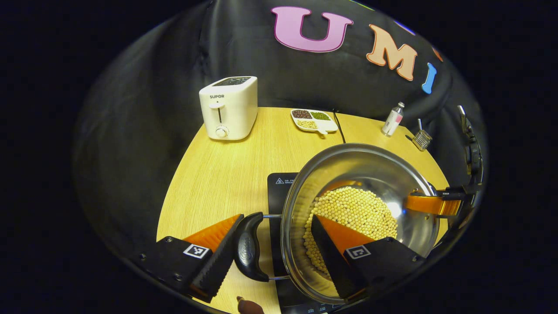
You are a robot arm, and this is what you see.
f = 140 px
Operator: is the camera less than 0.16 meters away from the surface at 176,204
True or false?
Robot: false
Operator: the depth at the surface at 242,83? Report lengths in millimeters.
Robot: 319 millimeters
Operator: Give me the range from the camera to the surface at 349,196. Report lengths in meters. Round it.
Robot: 0.18 meters
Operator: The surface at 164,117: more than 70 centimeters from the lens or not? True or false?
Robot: false
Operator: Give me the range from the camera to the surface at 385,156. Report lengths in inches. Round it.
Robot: 7 inches
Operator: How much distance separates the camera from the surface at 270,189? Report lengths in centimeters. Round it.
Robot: 21 centimeters
